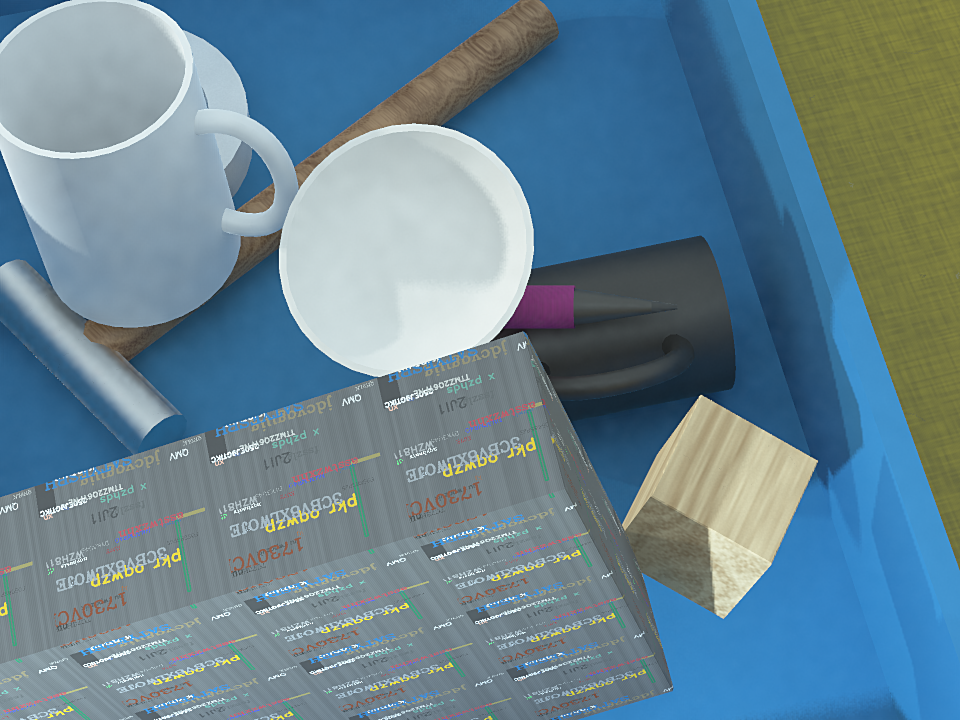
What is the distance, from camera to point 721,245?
117.0 centimetres

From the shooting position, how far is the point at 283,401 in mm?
1134

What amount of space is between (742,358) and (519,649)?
0.902ft

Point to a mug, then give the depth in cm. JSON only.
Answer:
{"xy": [138, 194], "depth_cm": 105.2}

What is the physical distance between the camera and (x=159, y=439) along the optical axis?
1.109 metres

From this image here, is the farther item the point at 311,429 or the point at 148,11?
the point at 148,11

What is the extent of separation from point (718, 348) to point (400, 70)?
240mm

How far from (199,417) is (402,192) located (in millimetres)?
145

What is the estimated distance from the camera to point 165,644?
0.836 meters

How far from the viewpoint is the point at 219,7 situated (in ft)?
4.108

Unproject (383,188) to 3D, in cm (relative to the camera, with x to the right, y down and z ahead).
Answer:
(-3.9, -7.0, 106.6)

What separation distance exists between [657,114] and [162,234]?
0.259m

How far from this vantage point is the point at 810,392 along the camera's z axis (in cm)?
108.8

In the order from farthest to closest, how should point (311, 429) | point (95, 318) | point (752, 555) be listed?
point (95, 318), point (752, 555), point (311, 429)

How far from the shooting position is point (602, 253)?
3.838 ft

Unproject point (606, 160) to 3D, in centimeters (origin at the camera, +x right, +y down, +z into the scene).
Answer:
(5.8, -9.1, 119.7)

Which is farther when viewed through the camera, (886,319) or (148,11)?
(886,319)

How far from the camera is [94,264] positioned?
1.086m
